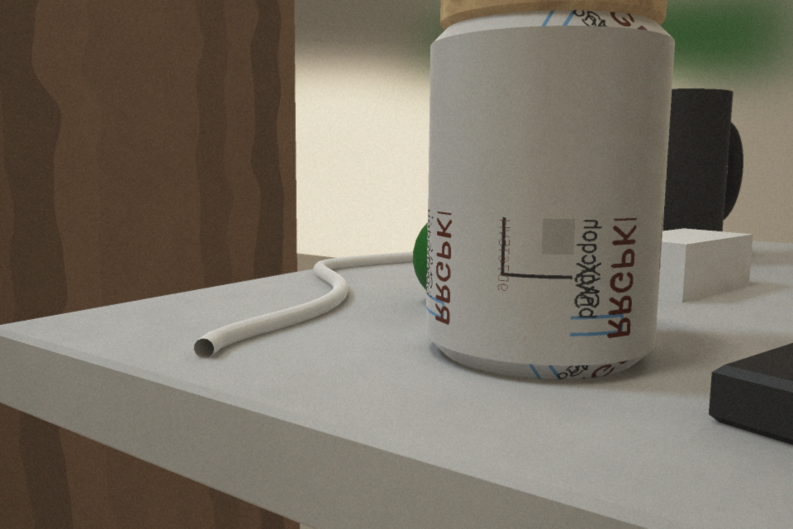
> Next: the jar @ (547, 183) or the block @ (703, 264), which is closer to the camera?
The jar is closest.
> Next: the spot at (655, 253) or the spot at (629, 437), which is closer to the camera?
The spot at (629, 437) is closest.
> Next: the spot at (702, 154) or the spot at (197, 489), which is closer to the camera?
The spot at (702, 154) is closest.
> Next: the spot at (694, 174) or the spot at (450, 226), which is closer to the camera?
The spot at (450, 226) is closest.
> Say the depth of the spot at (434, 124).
It's about 22.6 centimeters away.
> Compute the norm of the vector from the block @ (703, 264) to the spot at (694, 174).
My estimate is 11.8 centimeters.
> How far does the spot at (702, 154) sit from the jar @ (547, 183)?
Looks like 28.0 centimeters.
